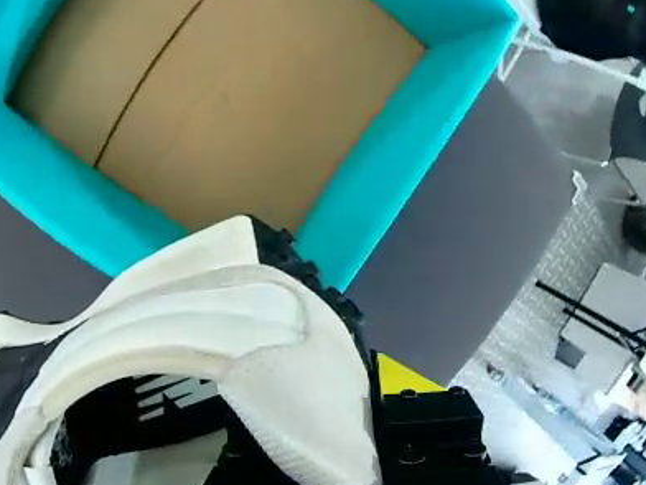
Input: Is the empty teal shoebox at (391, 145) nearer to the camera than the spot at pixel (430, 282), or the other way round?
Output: The empty teal shoebox at (391, 145)
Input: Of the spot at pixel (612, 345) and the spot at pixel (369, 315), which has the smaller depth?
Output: The spot at pixel (369, 315)
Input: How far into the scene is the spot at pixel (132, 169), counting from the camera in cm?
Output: 28.8 centimeters
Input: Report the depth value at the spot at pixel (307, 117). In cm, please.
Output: 30.7 centimeters
